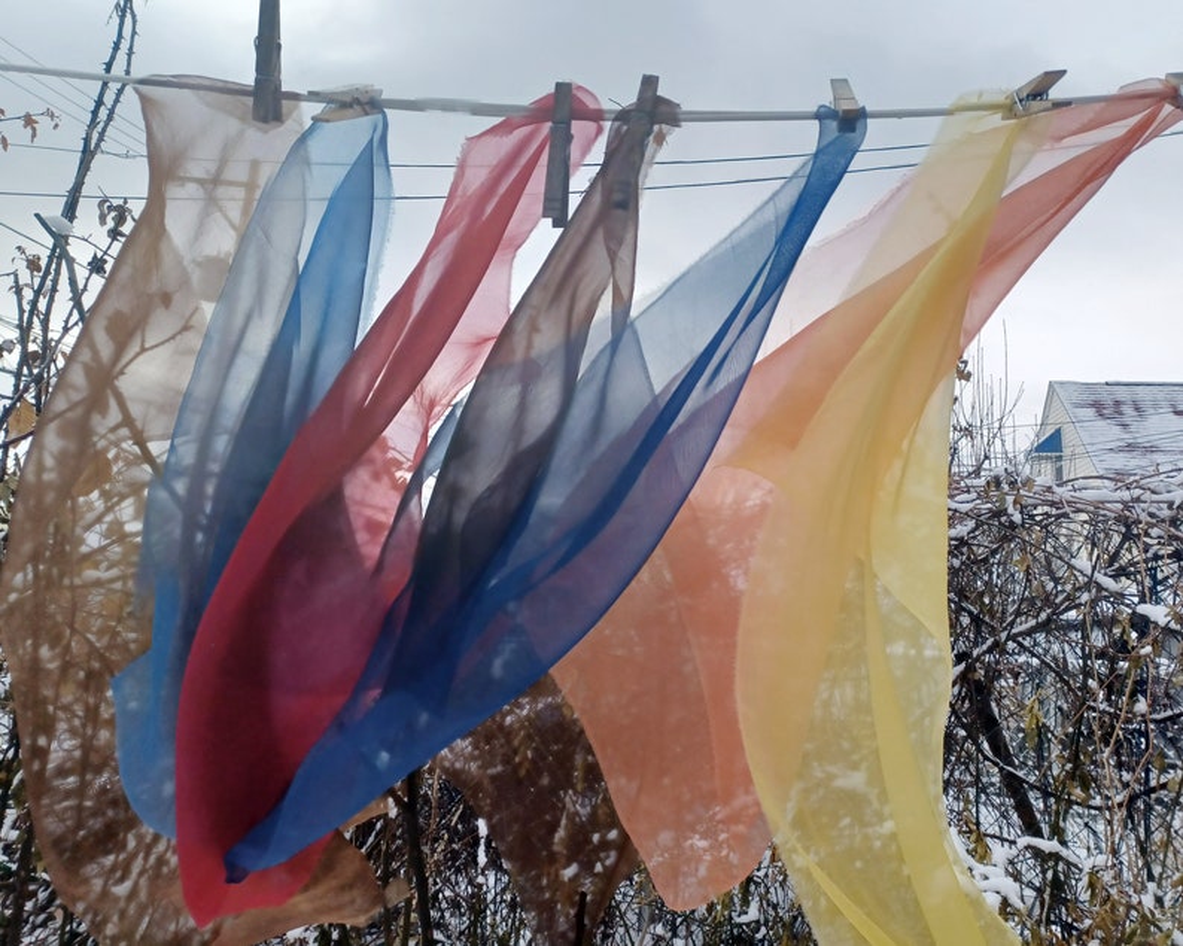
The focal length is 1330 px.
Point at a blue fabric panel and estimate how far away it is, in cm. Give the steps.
Position in the image: (249, 413)
Edges: (124, 788), (350, 121)
Apparent span = √((350 − 124)² + (788 − 121)²) = 704 px
Actual span ≈ 34.4 cm
Distance = focal length × actual span / apparent span = 1330 × 34.4 / 704 = 65.0 cm
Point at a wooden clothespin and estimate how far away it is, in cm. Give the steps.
Position in the image: (559, 160)
Edges: (556, 228), (562, 82)
Apparent span = √((562 − 556)² + (228 − 82)²) = 146 px
Actual span ≈ 7.6 cm
Distance = focal length × actual span / apparent span = 1330 × 7.6 / 146 = 69.2 cm
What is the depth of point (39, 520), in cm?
64.9
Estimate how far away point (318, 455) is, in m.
0.625
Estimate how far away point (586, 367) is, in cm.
63.5
